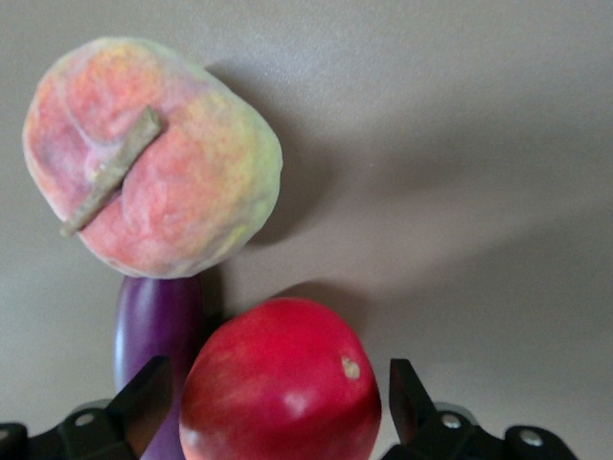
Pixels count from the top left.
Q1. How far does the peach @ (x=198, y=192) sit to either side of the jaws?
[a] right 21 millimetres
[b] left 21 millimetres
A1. [b] left 21 millimetres

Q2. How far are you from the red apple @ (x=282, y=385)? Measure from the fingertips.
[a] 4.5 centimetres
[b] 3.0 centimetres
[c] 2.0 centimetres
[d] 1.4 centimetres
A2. [a] 4.5 centimetres

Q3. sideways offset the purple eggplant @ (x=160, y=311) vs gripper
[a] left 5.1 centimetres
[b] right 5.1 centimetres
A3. [a] left 5.1 centimetres

